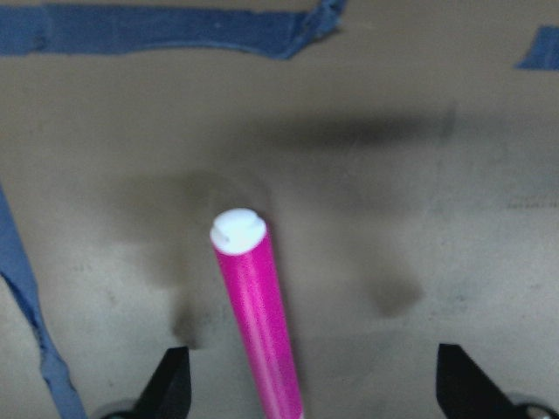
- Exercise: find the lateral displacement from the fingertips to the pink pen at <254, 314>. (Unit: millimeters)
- My estimate is 20 millimeters left.
